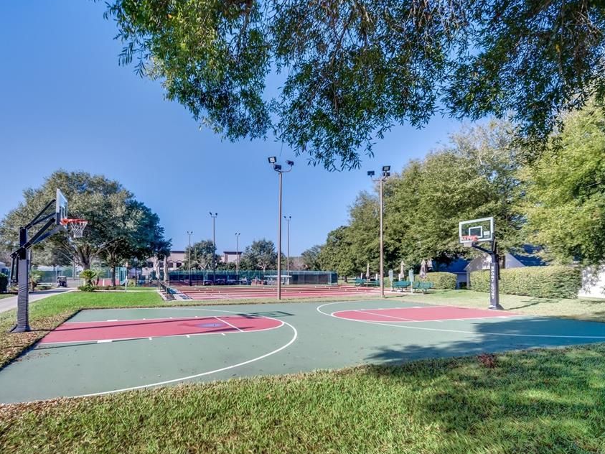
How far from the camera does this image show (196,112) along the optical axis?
503cm

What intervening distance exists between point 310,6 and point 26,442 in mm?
5546

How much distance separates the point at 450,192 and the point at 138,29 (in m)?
24.9

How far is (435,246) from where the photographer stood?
91.1ft

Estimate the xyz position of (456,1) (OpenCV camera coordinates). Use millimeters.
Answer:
(1993, -2920, 4536)

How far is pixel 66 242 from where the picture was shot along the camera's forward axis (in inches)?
1225

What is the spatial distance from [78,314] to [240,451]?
1383 cm

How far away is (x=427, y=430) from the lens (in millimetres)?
3587

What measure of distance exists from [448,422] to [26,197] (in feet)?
126

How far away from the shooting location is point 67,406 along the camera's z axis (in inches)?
177

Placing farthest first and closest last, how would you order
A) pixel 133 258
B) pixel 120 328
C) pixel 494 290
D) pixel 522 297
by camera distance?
pixel 133 258 → pixel 522 297 → pixel 494 290 → pixel 120 328

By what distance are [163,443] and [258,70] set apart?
174 inches

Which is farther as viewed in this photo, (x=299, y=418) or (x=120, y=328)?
(x=120, y=328)

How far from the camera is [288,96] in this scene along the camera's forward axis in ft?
16.6

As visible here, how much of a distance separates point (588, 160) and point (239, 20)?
52.4 ft

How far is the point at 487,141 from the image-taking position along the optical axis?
2481cm

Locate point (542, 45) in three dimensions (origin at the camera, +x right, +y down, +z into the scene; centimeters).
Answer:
(331, -250, 478)

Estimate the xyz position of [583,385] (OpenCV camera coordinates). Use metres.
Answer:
(3.87, 2.18, 4.80)

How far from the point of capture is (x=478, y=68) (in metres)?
4.90

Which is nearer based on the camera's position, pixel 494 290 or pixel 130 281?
pixel 494 290

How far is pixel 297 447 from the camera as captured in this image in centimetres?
334

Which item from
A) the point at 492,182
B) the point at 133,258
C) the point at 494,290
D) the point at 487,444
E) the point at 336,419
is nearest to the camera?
the point at 487,444

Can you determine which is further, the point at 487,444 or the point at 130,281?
the point at 130,281
